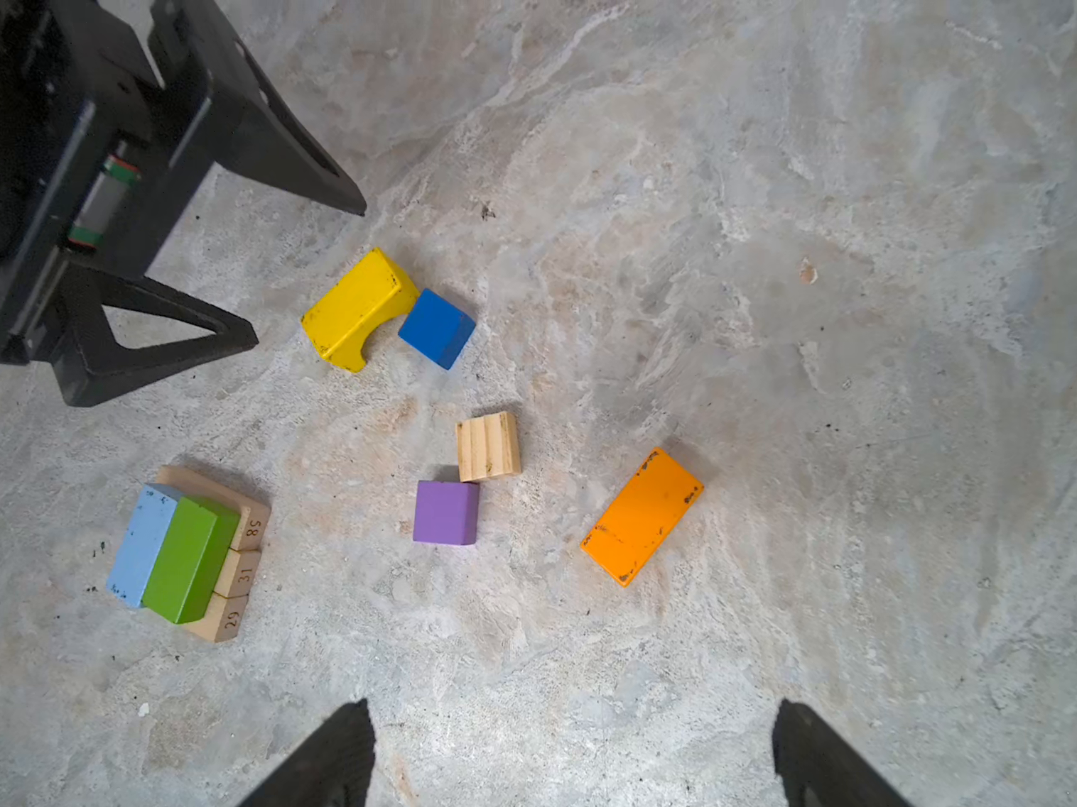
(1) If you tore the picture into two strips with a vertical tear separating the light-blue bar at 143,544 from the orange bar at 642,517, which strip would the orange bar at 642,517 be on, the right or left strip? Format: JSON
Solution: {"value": "right"}
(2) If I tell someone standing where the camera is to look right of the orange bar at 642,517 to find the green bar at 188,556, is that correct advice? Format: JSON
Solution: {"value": "no"}
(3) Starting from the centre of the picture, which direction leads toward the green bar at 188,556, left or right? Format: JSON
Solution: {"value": "left"}
